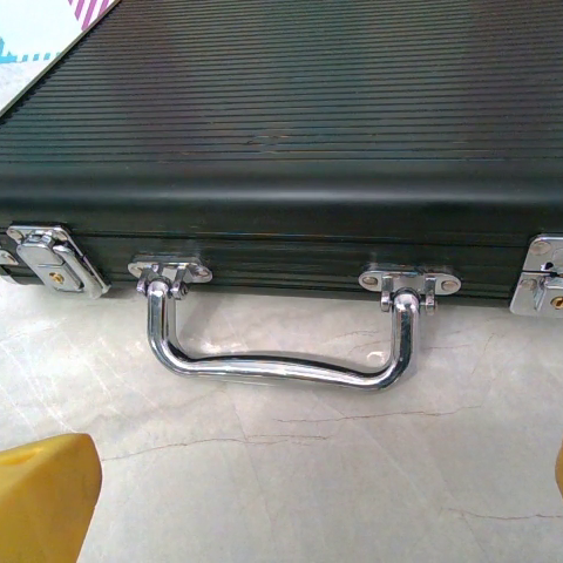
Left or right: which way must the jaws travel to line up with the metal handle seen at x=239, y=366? Left for the metal handle seen at x=239, y=366.
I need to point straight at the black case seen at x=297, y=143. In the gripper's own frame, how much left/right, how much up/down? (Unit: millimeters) Move 10 millimeters to the left and 44 millimeters up.
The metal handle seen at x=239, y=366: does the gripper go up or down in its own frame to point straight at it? Go down.
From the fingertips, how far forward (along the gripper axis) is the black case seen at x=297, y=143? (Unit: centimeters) 10.5 centimeters forward.
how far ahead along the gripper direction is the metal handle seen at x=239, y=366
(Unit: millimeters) 75 millimeters.
